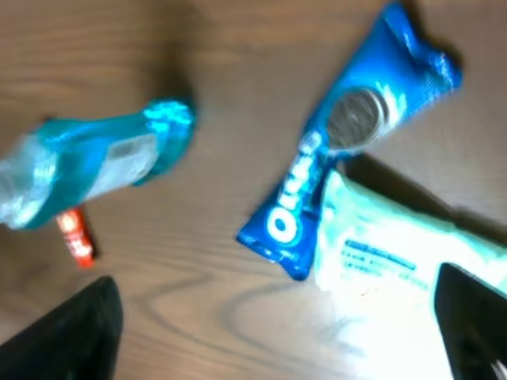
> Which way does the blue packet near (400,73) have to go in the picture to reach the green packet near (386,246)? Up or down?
down
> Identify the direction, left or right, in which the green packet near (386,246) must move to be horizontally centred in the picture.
left
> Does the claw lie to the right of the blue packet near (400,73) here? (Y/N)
N
